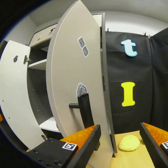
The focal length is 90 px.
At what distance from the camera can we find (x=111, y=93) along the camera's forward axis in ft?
3.12

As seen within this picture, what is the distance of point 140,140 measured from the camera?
1.624ft

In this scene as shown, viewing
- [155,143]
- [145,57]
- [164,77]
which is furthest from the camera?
[145,57]

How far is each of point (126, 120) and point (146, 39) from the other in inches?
52.87

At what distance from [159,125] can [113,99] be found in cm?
76.1

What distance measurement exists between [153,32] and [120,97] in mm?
1300

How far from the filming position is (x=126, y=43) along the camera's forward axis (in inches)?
35.09

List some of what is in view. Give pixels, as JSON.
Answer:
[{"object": "wooden floor", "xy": [130, 162]}]

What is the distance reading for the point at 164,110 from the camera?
0.60 m

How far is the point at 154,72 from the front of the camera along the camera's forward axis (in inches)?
31.28

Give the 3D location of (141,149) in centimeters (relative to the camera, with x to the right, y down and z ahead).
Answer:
(37.0, 59.2, 36.3)

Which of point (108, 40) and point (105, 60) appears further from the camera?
point (108, 40)

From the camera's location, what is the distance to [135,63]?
88.5cm

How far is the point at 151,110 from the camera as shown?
83.6 cm

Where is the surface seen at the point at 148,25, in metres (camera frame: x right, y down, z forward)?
(0.938, -1.220, 0.833)

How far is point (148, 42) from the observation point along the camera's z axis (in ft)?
2.74

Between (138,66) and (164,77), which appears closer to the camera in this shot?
(164,77)

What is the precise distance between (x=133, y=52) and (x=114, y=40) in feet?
1.02
